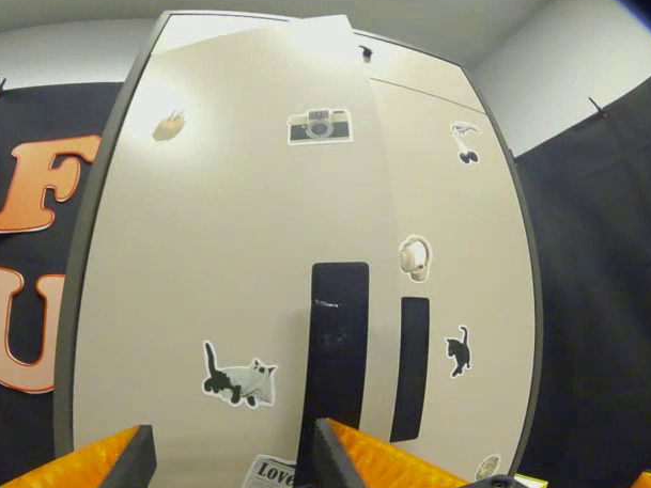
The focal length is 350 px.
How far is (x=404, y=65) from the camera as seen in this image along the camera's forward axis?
0.465m

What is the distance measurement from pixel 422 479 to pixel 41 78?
133.7 cm

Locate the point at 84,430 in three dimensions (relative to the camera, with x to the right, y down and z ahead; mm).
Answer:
(-197, 186, 198)

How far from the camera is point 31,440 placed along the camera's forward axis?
45.1cm

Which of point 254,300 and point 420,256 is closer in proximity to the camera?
point 254,300

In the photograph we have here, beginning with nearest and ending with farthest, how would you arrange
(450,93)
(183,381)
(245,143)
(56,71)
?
(183,381)
(245,143)
(450,93)
(56,71)

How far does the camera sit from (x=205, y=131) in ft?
1.021

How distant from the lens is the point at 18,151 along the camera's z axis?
1.993ft

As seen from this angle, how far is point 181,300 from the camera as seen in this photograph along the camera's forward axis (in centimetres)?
25.9

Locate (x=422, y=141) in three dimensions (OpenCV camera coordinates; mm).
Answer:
(129, -146, 407)

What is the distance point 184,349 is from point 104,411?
100 mm

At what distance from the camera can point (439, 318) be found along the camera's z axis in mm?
332

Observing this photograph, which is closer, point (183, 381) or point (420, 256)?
point (183, 381)

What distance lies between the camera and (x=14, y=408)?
45.4cm

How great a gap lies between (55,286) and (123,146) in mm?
530

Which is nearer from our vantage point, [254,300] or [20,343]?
[254,300]

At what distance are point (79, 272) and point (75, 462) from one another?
0.728 feet

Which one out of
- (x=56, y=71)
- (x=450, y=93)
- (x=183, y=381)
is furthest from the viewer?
(x=56, y=71)

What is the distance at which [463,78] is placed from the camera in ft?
1.667

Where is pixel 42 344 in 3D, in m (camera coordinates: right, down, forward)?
(-0.609, 0.248, 0.528)

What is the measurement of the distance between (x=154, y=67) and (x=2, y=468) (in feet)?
3.620

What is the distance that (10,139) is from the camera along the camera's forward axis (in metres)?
0.602

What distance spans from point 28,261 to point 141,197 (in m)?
0.578
